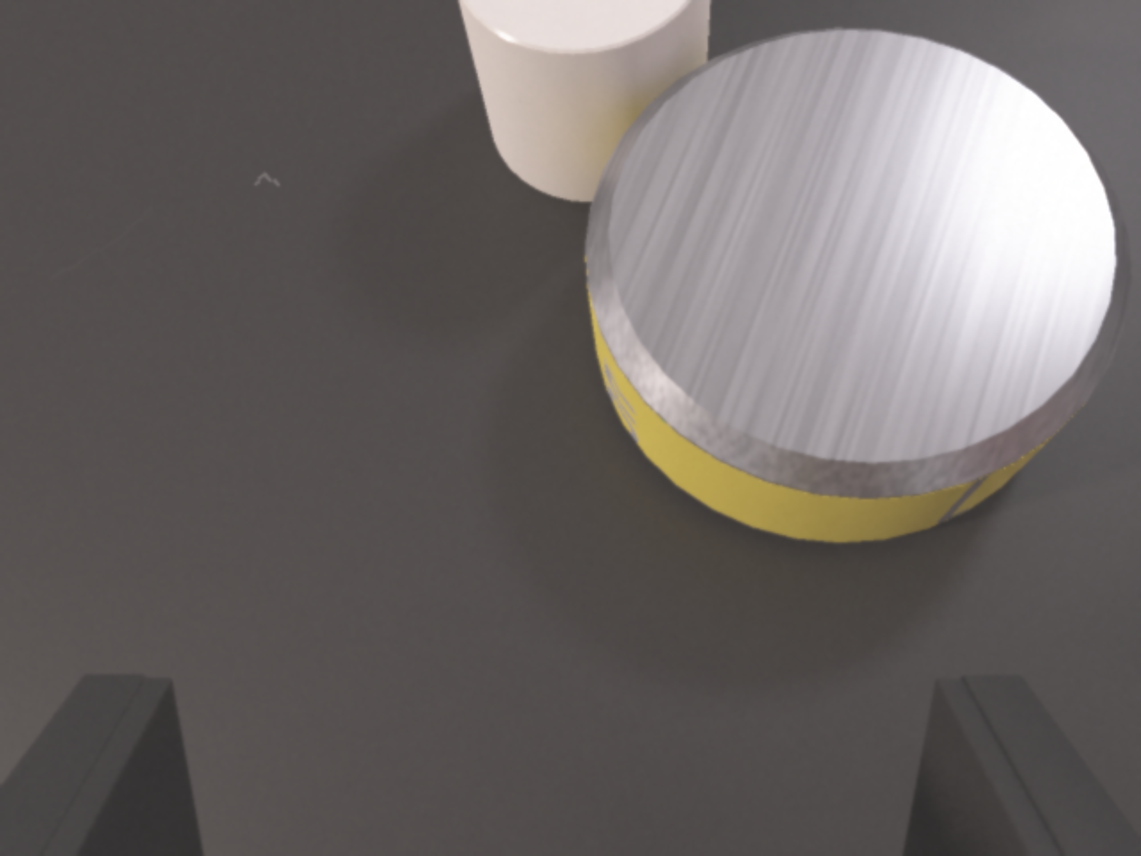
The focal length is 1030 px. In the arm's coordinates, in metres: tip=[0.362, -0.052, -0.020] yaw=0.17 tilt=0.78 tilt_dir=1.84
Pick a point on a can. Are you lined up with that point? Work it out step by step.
Can: pixel (853, 280)
Going straight down, the gripper lands at: (602, 794)
Offset right in the picture ~ 0.042 m
Offset up in the picture ~ 0.073 m
Picture right, in the arm's axes = (cos(yaw), sin(yaw)) = (cos(0.17), sin(0.17)) = (0.986, 0.169)
Picture up, in the arm's axes = (-sin(yaw), cos(yaw)) = (-0.169, 0.986)
Move = offset right * picture right + offset up * picture up = 0.042 * (0.986, 0.169) + 0.073 * (-0.169, 0.986) = (0.029, 0.079) m
New position = tip + move = (0.362, -0.052) + (0.029, 0.079) = (0.391, 0.027) m
Length of the move = sqrt(0.029**2 + 0.079**2) = 0.084 m
Lined up (within 0.02 m)? 0.084 >= 0.02, so no
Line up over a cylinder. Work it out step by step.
Cylinder: pixel (576, 77)
Going straight down, the gripper lands at: (602, 794)
Offset right in the picture ~ 0.000 m
Offset up in the picture ~ 0.112 m
Picture right, in the arm's axes = (cos(yaw), sin(yaw)) = (cos(0.17), sin(0.17)) = (0.986, 0.169)
Picture up, in the arm's axes = (-sin(yaw), cos(yaw)) = (-0.169, 0.986)
Move = offset right * picture right + offset up * picture up = 0.000 * (0.986, 0.169) + 0.112 * (-0.169, 0.986) = (-0.019, 0.110) m
New position = tip + move = (0.362, -0.052) + (-0.019, 0.110) = (0.343, 0.058) m
Length of the move = sqrt((-0.019)**2 + 0.110**2) = 0.112 m
Lined up to begin with (within 0.02 m)? 0.112 >= 0.02, so no
